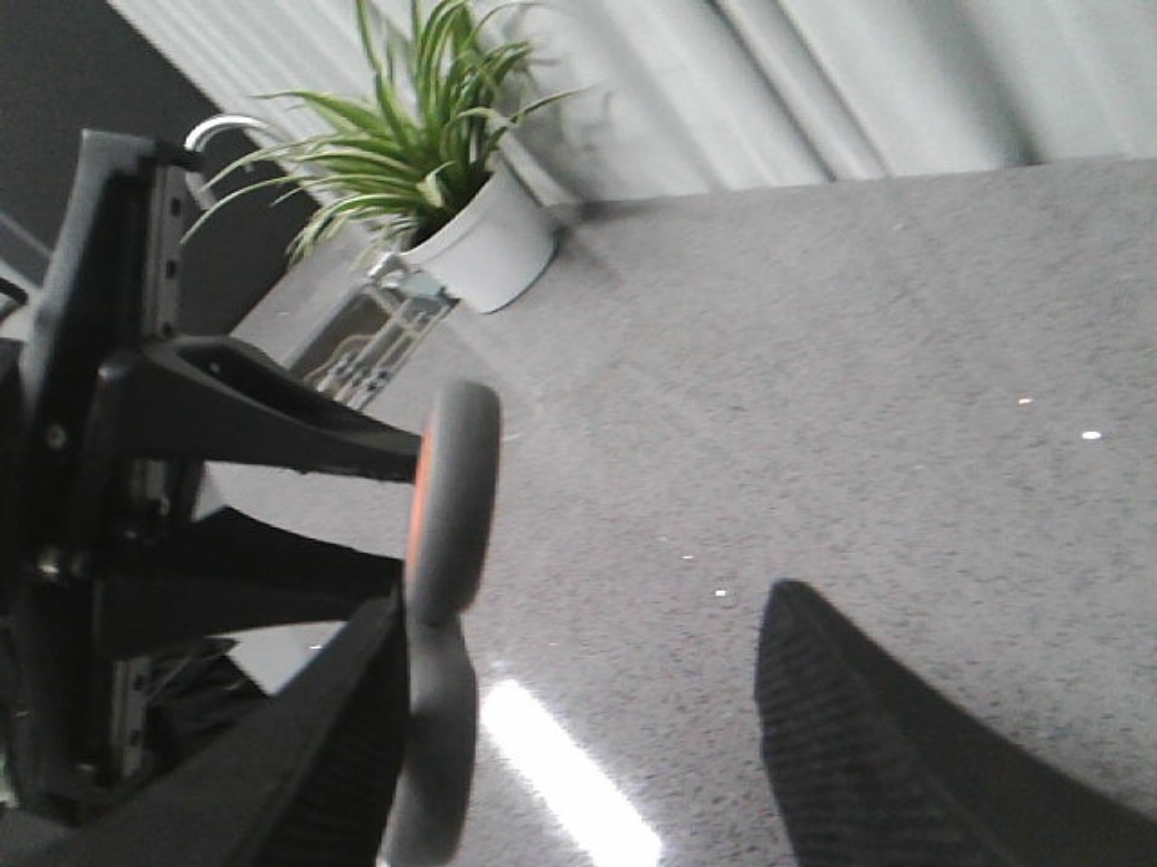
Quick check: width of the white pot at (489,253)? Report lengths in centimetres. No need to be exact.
16

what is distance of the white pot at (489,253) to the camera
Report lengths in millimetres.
1100

